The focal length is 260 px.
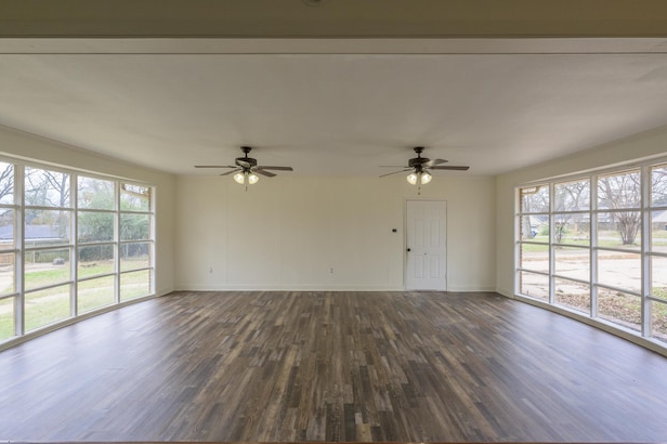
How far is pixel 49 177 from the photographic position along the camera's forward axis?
13.4 ft

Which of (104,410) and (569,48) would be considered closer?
(569,48)

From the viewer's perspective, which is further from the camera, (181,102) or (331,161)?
(331,161)

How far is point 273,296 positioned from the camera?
597 centimetres

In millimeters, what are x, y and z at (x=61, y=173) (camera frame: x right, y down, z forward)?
(-4361, -767, 4236)

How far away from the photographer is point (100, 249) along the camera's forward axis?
4.90 m

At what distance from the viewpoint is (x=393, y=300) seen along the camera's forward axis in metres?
5.61

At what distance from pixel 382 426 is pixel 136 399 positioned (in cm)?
222

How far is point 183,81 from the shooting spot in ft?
6.84

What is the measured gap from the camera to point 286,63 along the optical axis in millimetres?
1832

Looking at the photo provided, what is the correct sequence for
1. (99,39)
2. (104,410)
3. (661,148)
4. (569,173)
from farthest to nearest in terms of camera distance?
(569,173) > (661,148) > (104,410) > (99,39)

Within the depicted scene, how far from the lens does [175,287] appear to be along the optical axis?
647 cm

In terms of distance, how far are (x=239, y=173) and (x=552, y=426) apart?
14.5 ft

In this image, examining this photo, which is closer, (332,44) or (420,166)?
(332,44)

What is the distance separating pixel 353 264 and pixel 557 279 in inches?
161

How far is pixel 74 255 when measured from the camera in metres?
4.41

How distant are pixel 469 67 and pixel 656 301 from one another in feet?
14.1

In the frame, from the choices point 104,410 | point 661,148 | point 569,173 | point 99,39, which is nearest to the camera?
point 99,39

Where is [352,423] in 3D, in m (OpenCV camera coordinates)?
(0.15, 1.60, 2.05)

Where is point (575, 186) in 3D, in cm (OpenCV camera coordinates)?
(436, -63, 467)

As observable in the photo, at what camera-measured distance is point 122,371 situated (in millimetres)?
2846

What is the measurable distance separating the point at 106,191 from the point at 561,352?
7731mm

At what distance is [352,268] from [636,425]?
4.81 metres
